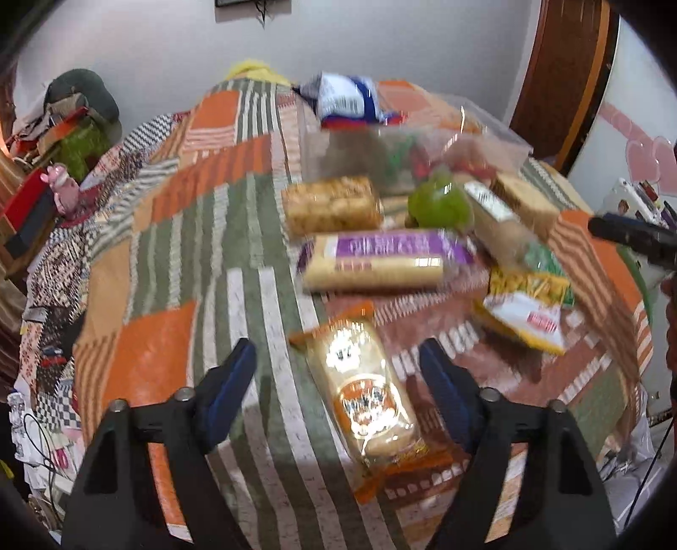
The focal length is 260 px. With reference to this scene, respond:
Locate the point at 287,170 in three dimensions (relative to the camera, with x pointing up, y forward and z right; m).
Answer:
(0.115, 0.269, -0.058)

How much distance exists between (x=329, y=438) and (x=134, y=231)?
0.32 metres

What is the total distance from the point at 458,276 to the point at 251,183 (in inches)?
8.31

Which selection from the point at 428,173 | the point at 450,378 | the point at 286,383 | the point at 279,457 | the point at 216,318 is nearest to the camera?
the point at 450,378

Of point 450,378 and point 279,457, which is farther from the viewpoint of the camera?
point 279,457

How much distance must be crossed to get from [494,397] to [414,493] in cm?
8.4

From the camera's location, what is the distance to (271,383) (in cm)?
13.8

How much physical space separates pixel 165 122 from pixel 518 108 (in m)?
2.44

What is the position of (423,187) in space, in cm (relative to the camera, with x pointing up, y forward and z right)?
(6.7, 18.7, 6.5)

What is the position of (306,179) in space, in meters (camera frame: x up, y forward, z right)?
(0.083, 0.216, -0.028)

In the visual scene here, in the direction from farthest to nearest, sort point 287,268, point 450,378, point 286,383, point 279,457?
point 287,268
point 286,383
point 279,457
point 450,378

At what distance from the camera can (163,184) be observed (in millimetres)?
307

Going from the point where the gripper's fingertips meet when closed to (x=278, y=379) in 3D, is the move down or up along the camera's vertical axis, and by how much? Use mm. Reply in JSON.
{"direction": "down", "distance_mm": 26}

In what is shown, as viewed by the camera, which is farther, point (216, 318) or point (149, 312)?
point (149, 312)

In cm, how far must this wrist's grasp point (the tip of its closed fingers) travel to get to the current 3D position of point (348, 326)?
1.1

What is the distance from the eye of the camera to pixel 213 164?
28.9 cm

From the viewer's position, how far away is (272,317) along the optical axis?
16.5 cm

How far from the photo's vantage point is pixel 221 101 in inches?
20.49

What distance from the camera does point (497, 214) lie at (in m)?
0.17

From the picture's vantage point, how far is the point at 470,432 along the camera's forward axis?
6.0cm

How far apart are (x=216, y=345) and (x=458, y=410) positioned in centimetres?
14.5

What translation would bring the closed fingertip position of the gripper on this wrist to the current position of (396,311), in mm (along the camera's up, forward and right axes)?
(11, 34, 37)

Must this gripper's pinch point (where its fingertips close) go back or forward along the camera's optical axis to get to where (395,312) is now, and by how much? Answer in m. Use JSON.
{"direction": "forward", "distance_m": 0.034}

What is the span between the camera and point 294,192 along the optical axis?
0.671 feet

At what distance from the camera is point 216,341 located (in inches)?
6.06

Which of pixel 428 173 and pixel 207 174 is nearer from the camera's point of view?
pixel 428 173
